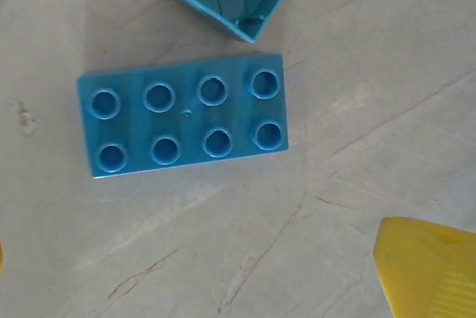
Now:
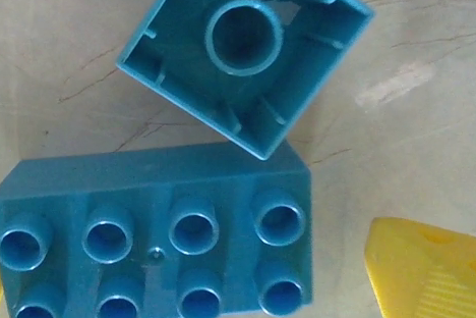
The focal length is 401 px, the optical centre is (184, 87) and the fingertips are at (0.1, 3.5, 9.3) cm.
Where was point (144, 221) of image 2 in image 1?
[180, 90]
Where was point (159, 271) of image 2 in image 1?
[189, 126]
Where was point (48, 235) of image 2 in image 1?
[120, 98]
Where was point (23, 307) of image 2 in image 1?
[104, 146]
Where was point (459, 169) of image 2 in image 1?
[377, 74]
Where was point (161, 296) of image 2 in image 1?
[191, 143]
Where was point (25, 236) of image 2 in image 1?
[107, 96]
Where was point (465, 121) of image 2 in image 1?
[377, 41]
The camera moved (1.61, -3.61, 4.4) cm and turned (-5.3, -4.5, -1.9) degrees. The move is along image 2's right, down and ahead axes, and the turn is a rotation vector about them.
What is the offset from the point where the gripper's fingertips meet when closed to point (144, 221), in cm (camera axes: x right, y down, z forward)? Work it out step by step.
Match in image 1: (180, 90)
Lens distortion: small
Without the rotation = (180, 90) rotated by (5.3, 4.5, 1.9) degrees = (212, 53)
Parallax in y = 53 - 221 = -168 px
Pixels from centre = 53 - 87 = -34 px
Depth = (focal length * move down - pixels from centre * move ahead) / parallax = (401 * (-3.61) - (-34) * 4.4) / (-168) = (-1447.61 - (-149.6)) / (-168) = -1298.01 / (-168) = 7.7 cm
Right of the camera = (x - centre x) * depth / focal length = (144 - 184) * 7.7 / 401 = -0.8 cm
Down from the camera = (y - centre y) * depth / focal length = (221 - 87) * 7.7 / 401 = 2.6 cm
Offset = (right, down, depth) - fingertips = (-0.8, 2.6, 7.7) - (0.1, 3.5, 9.3) = (-0.9, -0.9, -1.6) cm
Between the fingers? maybe
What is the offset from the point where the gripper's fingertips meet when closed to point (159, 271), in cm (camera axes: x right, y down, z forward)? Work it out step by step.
Match in image 1: (189, 126)
Lens distortion: small
Without the rotation = (189, 126) rotated by (5.3, 4.5, 1.9) degrees = (220, 90)
Parallax in y = 90 - 271 = -181 px
Pixels from centre = 90 - 87 = 3 px
Depth = (focal length * move down - pixels from centre * move ahead) / parallax = (401 * (-3.61) - 3 * 4.4) / (-181) = (-1447.61 - 13.2) / (-181) = -1460.81 / (-181) = 8.1 cm
Right of the camera = (x - centre x) * depth / focal length = (159 - 184) * 8.1 / 401 = -0.5 cm
Down from the camera = (y - centre y) * depth / focal length = (271 - 87) * 8.1 / 401 = 3.7 cm
Offset = (right, down, depth) - fingertips = (-0.5, 3.7, 8.1) - (0.1, 3.5, 9.3) = (-0.6, 0.2, -1.2) cm
Between the fingers? yes
